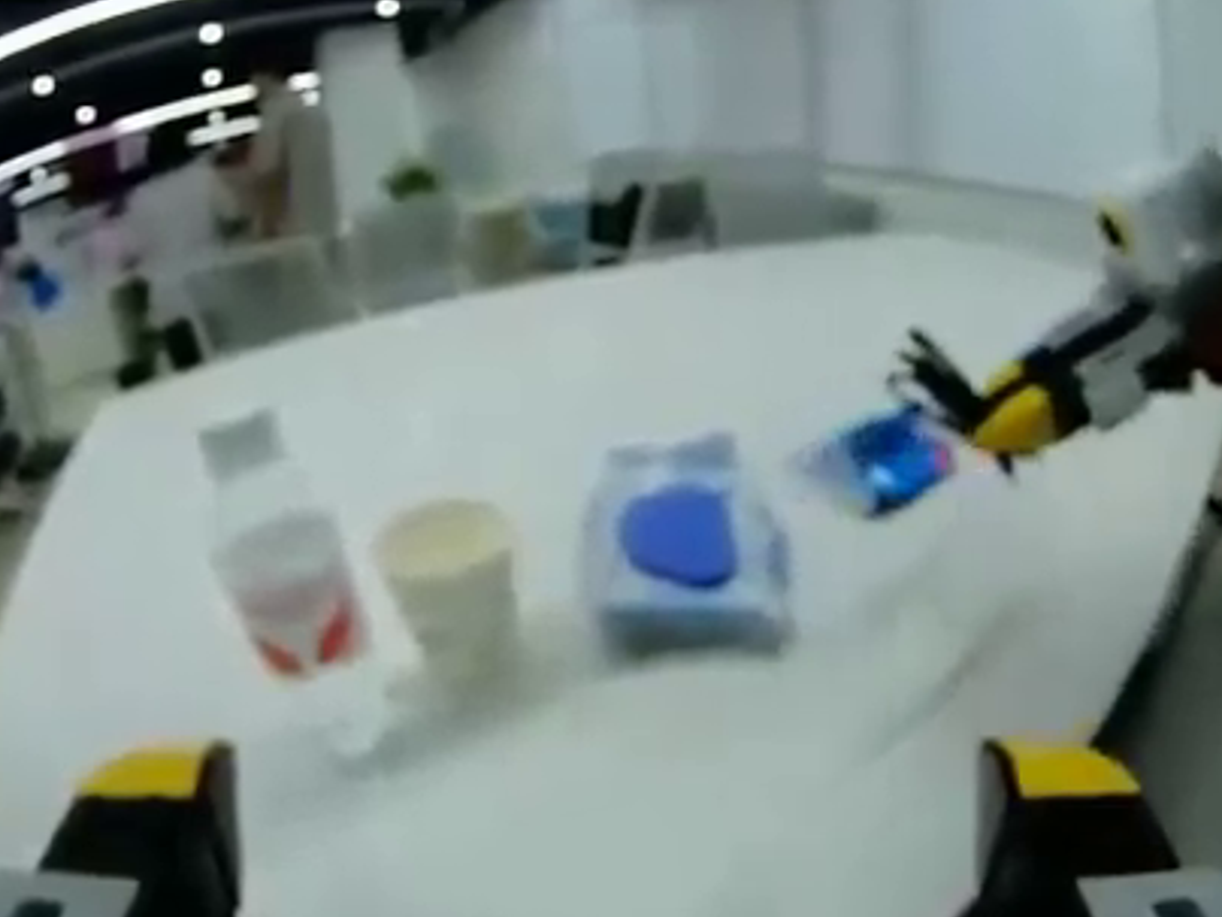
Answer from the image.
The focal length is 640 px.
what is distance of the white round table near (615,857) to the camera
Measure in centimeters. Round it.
About 23 cm.

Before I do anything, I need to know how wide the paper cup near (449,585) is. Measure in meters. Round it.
About 0.06 m.

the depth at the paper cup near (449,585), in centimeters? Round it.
Roughly 29 cm from the viewpoint.

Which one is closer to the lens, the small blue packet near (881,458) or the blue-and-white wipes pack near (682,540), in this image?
Closer: the blue-and-white wipes pack

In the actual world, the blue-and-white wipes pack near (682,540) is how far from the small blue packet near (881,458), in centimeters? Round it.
Around 19 cm.

